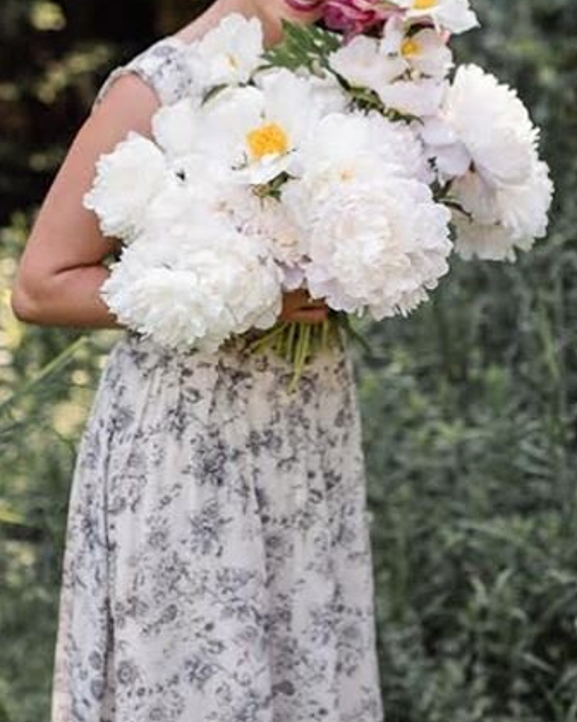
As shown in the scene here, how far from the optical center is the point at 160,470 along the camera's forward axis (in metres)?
2.67

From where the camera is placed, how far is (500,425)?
14.4 feet

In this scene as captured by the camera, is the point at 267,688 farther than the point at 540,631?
No

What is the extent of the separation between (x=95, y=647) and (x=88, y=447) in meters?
0.30

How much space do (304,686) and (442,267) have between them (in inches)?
28.1

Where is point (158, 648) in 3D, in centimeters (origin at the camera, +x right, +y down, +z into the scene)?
(-19, 42, 269)

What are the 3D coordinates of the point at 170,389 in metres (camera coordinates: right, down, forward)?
(-0.17, 0.04, 2.69)

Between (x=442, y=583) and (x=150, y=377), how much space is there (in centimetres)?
172

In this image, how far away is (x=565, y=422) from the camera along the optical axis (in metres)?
4.17

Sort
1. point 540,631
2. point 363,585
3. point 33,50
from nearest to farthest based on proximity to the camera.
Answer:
point 363,585 < point 540,631 < point 33,50

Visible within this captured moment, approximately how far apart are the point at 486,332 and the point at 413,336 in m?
0.21

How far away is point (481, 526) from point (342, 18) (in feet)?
5.46

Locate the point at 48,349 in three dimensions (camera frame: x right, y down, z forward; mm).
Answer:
(-765, -35, 5967)

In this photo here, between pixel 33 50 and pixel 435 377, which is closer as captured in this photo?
pixel 435 377

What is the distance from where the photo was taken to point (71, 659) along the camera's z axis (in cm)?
283

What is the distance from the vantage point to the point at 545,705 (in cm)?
401

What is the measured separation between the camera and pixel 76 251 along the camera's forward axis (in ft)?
8.92

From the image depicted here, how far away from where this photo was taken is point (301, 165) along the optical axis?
2472mm

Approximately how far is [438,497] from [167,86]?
1954 mm

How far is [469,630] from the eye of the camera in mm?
4132

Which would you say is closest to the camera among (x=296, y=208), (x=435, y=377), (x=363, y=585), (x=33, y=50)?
(x=296, y=208)

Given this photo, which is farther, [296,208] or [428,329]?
[428,329]

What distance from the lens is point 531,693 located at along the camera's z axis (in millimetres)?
4067
